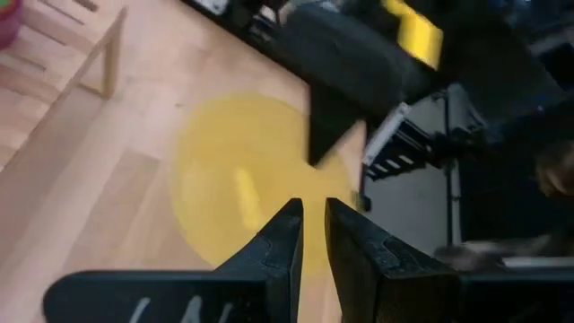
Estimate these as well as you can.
end effector lateral offset to the red bowl seen at (14, 19): left: 0.203 m
TCP approach distance the red bowl seen at (14, 19): 0.128 m
up-down alignment to the red bowl seen at (14, 19), tool frame: up: 0.082 m
